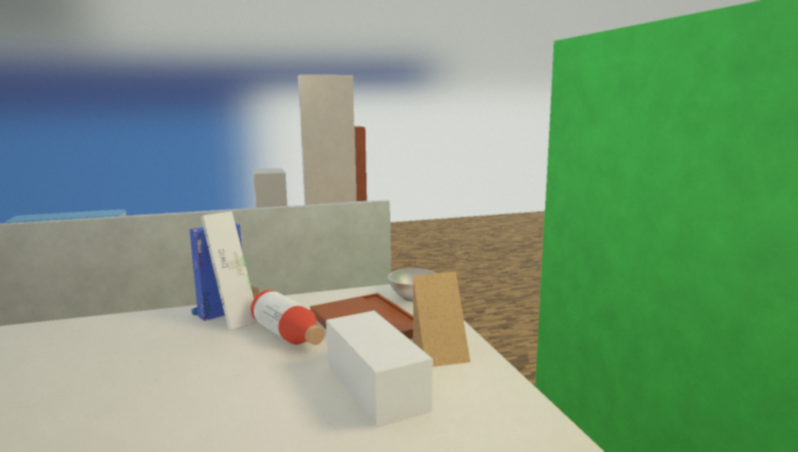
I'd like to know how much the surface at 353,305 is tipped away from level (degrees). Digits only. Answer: 0
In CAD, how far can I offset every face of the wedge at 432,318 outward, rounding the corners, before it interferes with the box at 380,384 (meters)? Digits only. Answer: 0.053
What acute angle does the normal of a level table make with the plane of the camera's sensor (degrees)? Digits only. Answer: 13
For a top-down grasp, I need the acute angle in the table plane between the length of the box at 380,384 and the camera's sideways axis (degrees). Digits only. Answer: 63
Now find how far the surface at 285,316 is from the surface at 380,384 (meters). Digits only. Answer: 0.292
